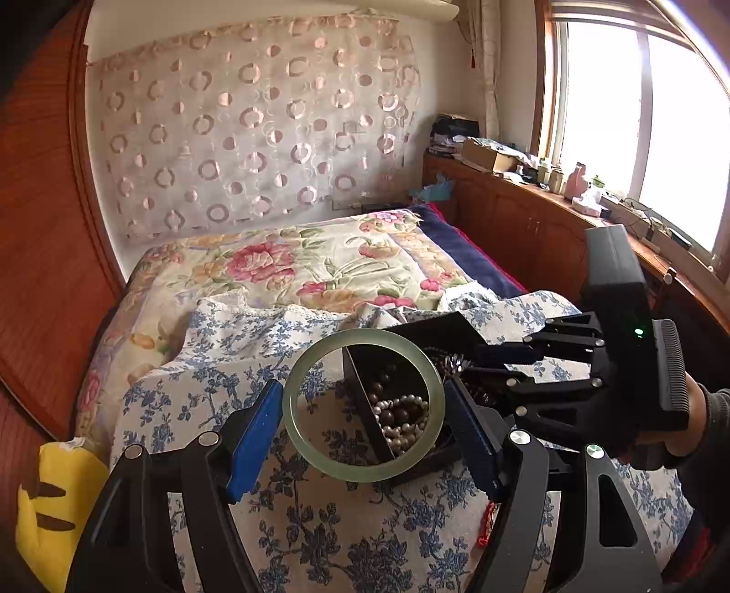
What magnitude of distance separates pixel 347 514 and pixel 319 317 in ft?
1.993

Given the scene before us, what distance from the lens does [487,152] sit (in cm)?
142.5

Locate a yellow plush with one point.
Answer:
(50, 497)

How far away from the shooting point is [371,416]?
206 millimetres

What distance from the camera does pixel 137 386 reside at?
0.252m

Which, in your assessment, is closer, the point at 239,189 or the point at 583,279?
the point at 583,279

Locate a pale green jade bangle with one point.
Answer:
(292, 411)

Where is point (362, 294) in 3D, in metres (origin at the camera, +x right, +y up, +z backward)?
(-0.005, 0.048, -0.860)

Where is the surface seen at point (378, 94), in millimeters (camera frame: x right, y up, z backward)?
(98, 1518, -1543)

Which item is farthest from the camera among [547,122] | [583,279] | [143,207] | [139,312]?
[143,207]

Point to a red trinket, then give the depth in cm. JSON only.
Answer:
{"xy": [486, 525], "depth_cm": 16.3}

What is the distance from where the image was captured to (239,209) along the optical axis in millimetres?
1747

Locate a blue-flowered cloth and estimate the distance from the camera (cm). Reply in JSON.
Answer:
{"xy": [205, 374], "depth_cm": 27.9}

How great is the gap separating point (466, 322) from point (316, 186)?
1.892 meters

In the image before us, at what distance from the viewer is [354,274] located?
3.171 ft

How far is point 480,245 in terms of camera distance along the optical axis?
1.698 meters

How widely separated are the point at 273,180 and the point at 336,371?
1828 millimetres

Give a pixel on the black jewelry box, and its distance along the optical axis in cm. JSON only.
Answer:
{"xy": [438, 331], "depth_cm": 29.1}

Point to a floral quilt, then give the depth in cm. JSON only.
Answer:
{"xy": [292, 265], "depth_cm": 101.4}

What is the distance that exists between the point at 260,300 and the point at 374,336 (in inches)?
30.62

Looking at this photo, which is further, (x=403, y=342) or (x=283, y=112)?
(x=283, y=112)

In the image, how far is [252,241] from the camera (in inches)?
45.35

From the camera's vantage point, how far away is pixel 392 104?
1.613m
